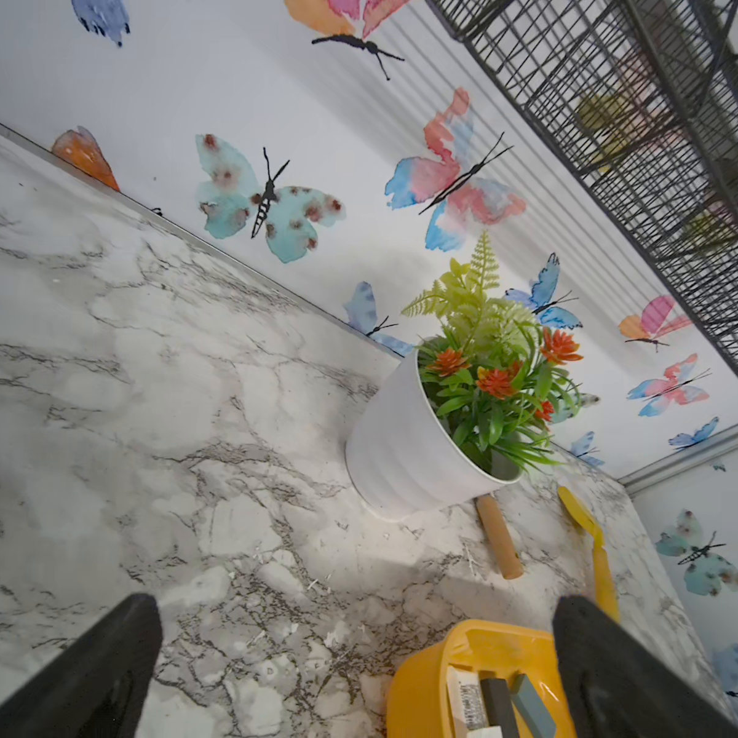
Input: How much up-down offset separates the black eraser located at (497, 698) from the TCP's approach line in the tool frame?
Output: 271 mm down
Input: Is the potted plant located at (448, 434) beyond where the jaws end up after a 86 mm advance along their pointing direction?
Output: Yes
Input: How far ahead of the fingertips, in the direction they point, is the black eraser located at (497, 698)?
Output: About 121 mm
Input: In this picture, the black eraser located at (497, 698) is left of the gripper or right?
Output: Right
Input: Find the left/right offset of the potted plant located at (448, 434) relative to the tips of the gripper.
Output: 72 mm right
